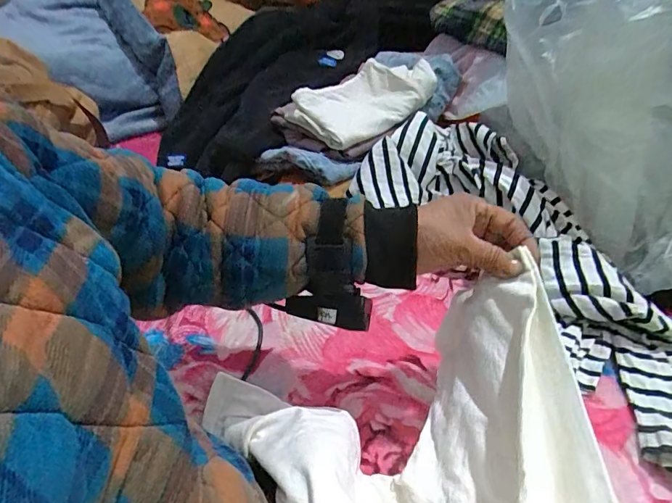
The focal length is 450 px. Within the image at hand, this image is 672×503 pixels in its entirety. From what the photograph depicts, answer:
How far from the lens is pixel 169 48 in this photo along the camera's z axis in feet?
2.661

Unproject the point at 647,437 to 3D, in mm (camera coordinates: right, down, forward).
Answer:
(287, 171, 416)

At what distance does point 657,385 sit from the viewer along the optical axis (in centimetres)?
44.8

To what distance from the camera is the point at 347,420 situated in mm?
415

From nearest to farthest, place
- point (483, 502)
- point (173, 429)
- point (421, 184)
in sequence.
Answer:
point (173, 429) < point (483, 502) < point (421, 184)

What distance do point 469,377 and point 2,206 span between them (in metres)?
0.347

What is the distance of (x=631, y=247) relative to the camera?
0.532 meters

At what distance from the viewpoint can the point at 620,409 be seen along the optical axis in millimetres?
442

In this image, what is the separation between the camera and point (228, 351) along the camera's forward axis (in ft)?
1.714

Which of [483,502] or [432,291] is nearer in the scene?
[483,502]

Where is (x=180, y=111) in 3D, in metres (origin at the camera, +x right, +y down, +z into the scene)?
(-0.289, -0.261, 0.839)

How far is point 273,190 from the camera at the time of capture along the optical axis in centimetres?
37.8

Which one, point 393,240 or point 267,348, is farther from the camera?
point 267,348

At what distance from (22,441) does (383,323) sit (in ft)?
1.422

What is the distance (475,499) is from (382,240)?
0.697ft

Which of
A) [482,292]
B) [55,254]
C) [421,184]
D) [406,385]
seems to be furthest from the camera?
[421,184]

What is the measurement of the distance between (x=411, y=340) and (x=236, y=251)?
25.8 centimetres

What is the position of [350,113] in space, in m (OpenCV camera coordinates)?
(0.021, -0.197, 0.645)

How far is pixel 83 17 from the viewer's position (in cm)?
89.4

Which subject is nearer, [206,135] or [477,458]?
[477,458]

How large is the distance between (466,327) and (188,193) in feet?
0.863

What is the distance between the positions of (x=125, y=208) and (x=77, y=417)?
0.502ft

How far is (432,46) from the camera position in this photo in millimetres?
740
